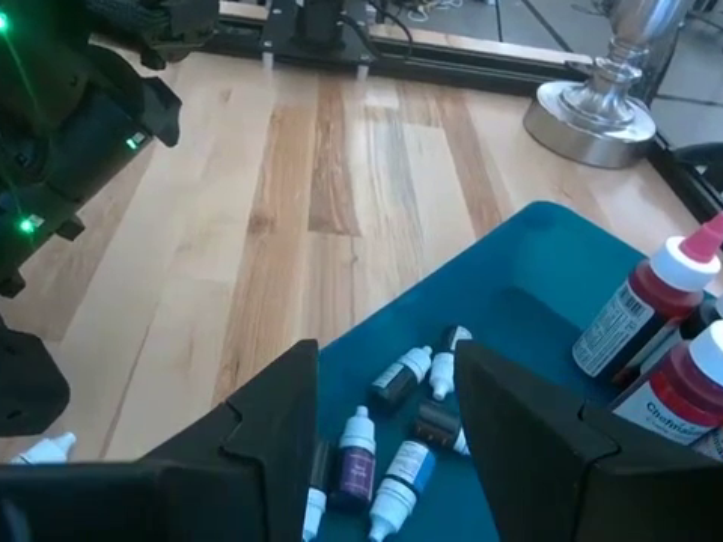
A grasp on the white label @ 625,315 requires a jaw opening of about 2 cm.
